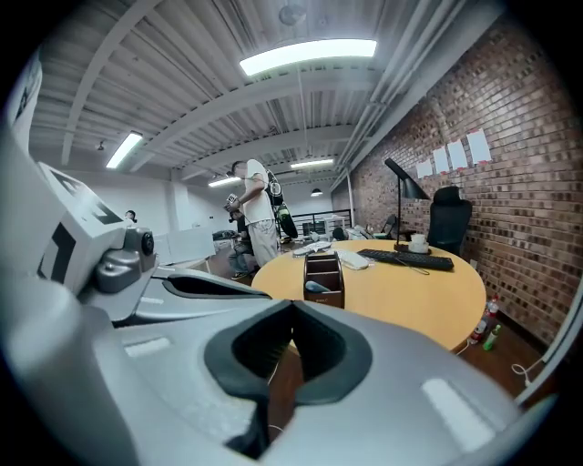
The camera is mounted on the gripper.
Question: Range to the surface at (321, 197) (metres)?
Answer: 5.08

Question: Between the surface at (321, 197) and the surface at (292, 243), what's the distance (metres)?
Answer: 2.09

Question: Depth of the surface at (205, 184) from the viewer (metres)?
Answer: 4.74

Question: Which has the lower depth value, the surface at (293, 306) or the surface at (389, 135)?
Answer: surface at (293, 306)

